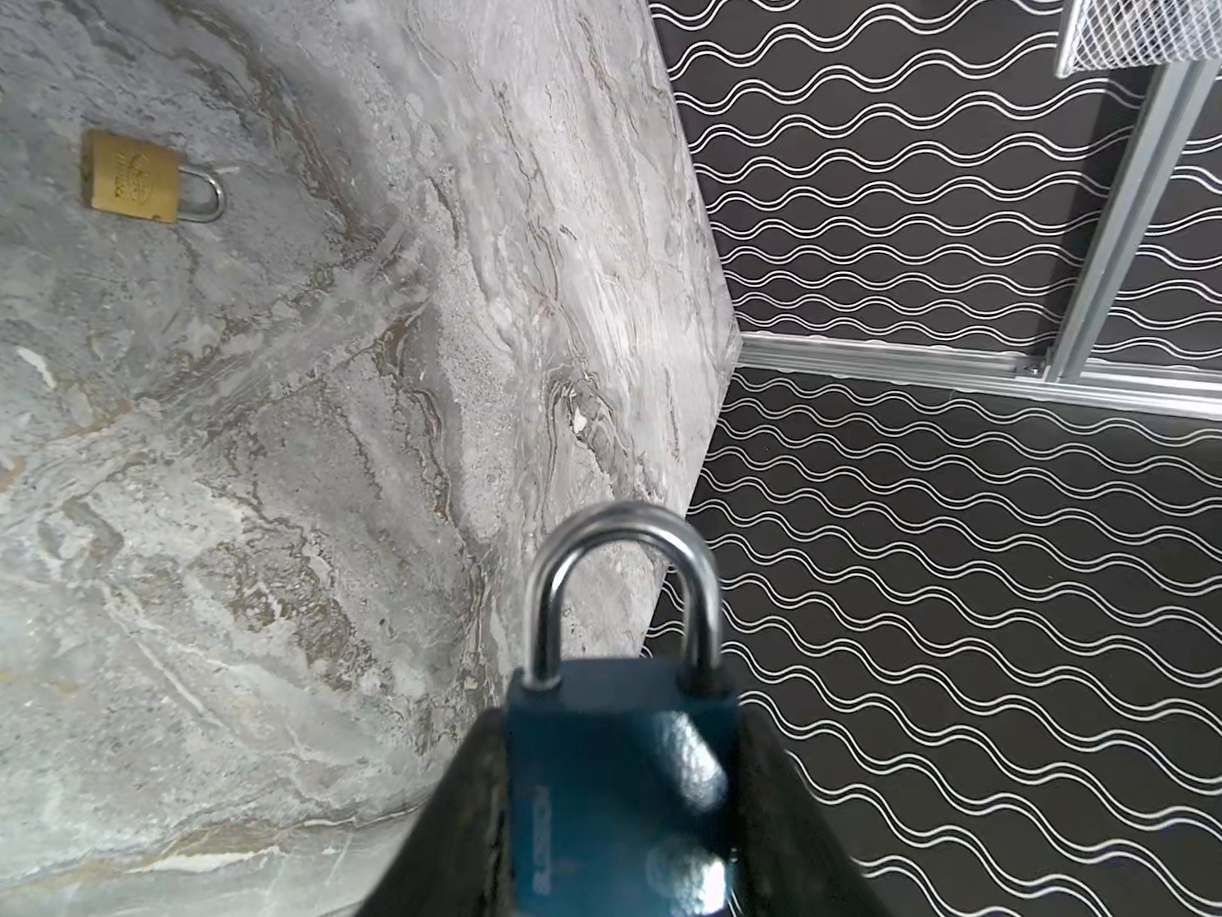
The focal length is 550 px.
**Determine whether the blue padlock at [620, 733] or the small brass padlock at [134, 173] is closer to the camera.**
blue padlock

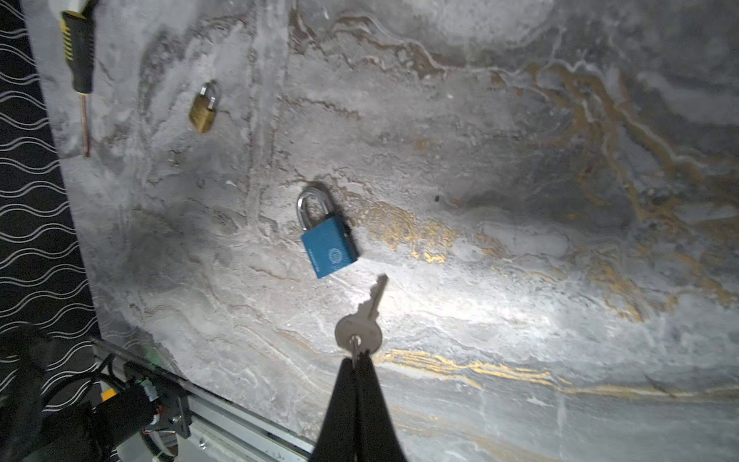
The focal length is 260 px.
**Determine whether the blue metal padlock at [327, 241] or the brass padlock at [204, 103] is closer to the camera.**
blue metal padlock

